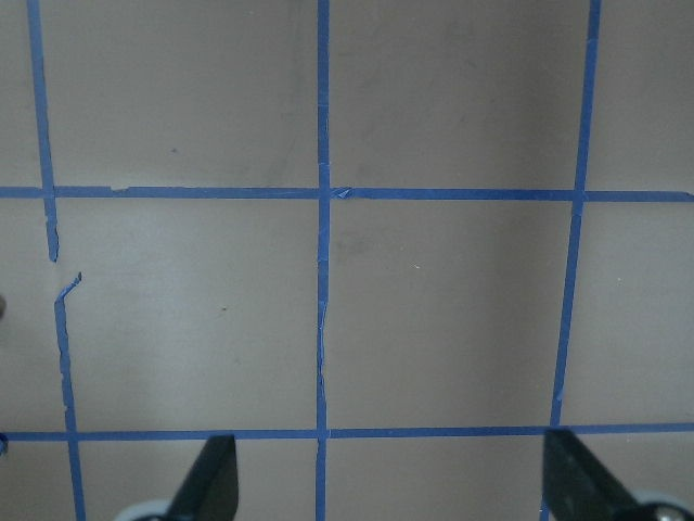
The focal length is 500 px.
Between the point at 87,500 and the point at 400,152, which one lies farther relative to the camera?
the point at 87,500

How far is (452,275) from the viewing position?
0.477 m

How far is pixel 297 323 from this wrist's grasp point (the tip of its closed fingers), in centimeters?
32.4

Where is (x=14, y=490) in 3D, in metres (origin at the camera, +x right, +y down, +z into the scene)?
(-0.331, 0.226, 0.496)

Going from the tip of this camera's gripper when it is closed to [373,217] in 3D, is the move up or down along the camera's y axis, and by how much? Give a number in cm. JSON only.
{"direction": "up", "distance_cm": 9.9}

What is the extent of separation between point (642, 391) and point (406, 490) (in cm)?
26.0

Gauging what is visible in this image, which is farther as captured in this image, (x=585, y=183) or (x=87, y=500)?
(x=87, y=500)

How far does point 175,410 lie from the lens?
488 millimetres

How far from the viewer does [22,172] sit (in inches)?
17.31

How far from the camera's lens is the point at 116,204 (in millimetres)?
449

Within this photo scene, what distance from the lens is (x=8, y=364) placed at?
47.1 centimetres

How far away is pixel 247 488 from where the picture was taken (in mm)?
507

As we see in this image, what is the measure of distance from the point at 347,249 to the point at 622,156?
26.8 cm

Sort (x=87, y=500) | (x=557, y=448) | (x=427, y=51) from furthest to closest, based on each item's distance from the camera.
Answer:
(x=87, y=500) → (x=427, y=51) → (x=557, y=448)

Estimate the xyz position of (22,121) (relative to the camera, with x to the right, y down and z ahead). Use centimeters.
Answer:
(-28.1, -12.2, 43.2)

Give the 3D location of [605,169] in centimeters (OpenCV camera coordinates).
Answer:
(23.8, -8.6, 46.5)

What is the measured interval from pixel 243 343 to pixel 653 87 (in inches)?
17.46

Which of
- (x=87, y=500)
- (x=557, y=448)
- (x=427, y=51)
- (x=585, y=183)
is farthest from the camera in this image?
(x=87, y=500)

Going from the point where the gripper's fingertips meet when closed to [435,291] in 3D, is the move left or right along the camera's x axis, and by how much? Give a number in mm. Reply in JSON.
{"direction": "right", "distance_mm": 70}

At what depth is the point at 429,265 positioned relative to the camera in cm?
47.4

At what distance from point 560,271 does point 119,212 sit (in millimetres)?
412

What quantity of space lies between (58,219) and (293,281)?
21.7 centimetres

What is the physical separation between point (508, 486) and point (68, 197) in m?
0.512

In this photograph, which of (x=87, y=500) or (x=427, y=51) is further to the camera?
(x=87, y=500)

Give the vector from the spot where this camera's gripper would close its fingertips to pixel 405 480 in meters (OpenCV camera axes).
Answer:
(0.046, 0.165, 0.355)

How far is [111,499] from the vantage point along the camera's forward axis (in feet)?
1.649

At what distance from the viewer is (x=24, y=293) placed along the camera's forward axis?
46.0 centimetres
